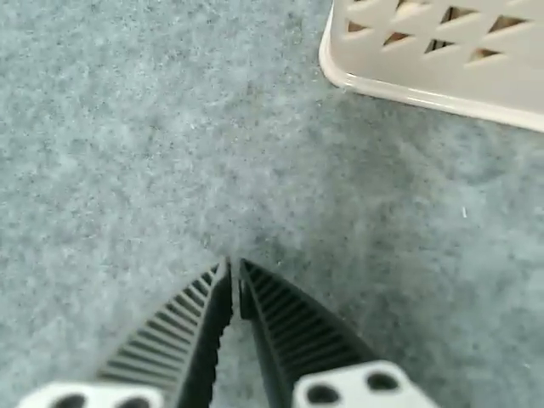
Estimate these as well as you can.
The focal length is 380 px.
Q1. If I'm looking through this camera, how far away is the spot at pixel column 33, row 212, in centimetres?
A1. 16.2 cm

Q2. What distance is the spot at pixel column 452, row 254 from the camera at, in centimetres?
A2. 14.5 cm

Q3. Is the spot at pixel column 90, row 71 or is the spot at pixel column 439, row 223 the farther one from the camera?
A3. the spot at pixel column 90, row 71

